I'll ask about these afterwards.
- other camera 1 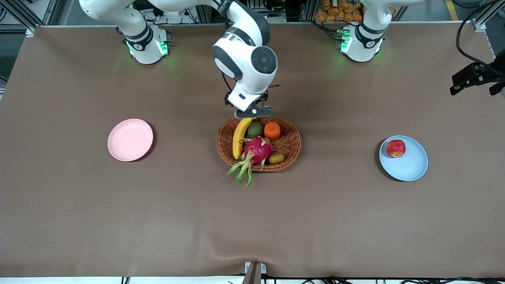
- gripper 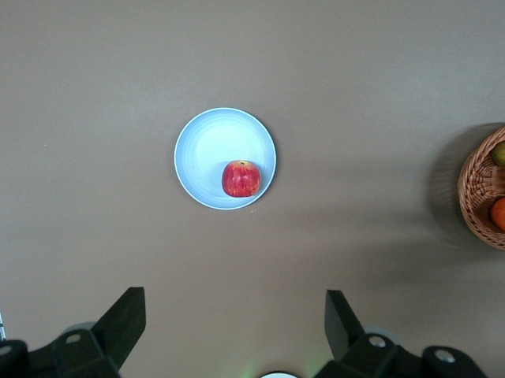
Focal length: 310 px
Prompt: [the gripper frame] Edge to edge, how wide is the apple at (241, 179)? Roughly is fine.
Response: I'd estimate 0.07 m.

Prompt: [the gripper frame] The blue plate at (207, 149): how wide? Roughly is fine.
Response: 0.20 m

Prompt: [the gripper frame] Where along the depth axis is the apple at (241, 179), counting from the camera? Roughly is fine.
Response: Its depth is about 0.56 m.

